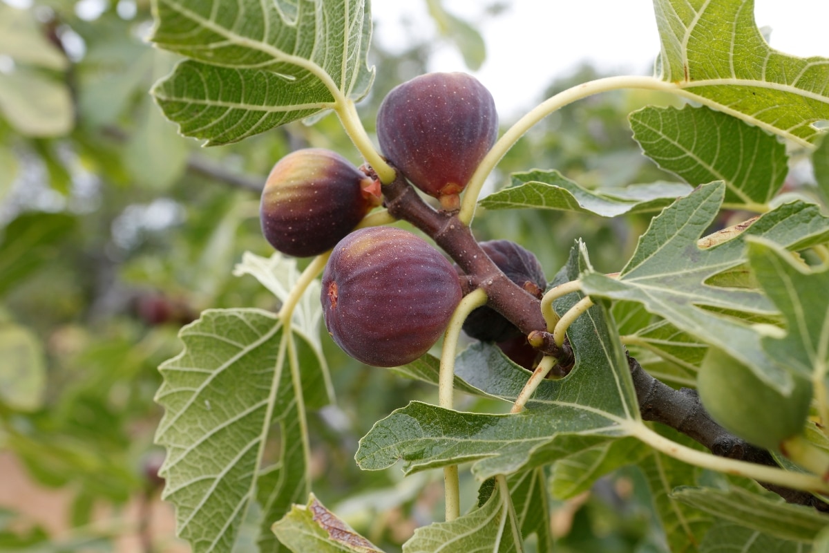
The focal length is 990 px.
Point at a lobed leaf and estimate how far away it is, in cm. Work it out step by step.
Location: (582, 198)
Endpoints: (482, 199), (688, 192)
Size in pixels = sqrt((688 - 482)^2 + (199 - 192)^2) = 206 px
Actual size: about 7.9 cm
Depth = focal length * actual size / size in pixels = 990 * 7.9 / 206 = 38.0 cm
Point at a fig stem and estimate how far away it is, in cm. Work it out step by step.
Location: (449, 388)
Endpoints: (446, 519), (468, 294)
Size in pixels = sqrt((468 - 446)^2 + (519 - 294)^2) = 226 px
Actual size: about 7.4 cm
Depth = focal length * actual size / size in pixels = 990 * 7.4 / 226 = 32.4 cm
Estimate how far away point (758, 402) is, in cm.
25.9
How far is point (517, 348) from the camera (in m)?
0.369
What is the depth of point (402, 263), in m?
0.322
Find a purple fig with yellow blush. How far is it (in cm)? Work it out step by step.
Location: (388, 296)
Endpoints: (381, 227), (394, 366)
Size in pixels = sqrt((394 - 381)^2 + (366 - 227)^2) = 140 px
Actual size: about 4.6 cm
Depth = focal length * actual size / size in pixels = 990 * 4.6 / 140 = 32.5 cm
